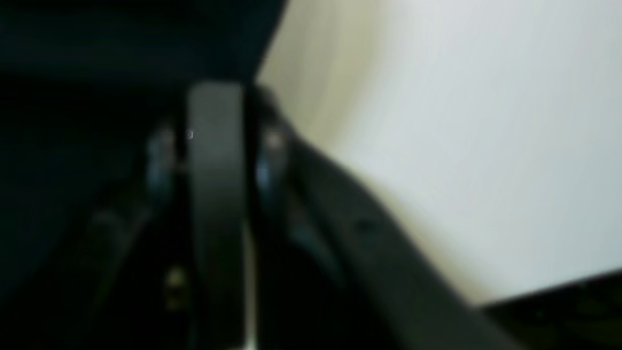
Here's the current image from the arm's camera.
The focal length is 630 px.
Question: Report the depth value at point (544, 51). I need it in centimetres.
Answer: Depth: 15.3 centimetres.

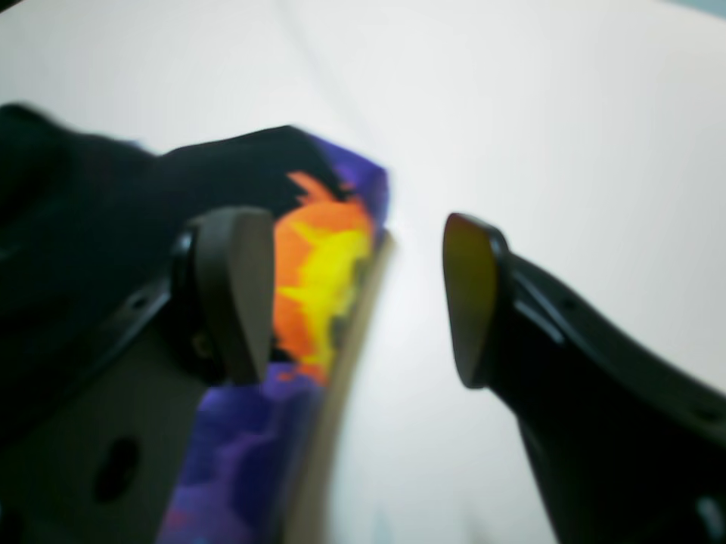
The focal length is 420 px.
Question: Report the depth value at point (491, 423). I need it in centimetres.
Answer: Depth: 18.3 centimetres.

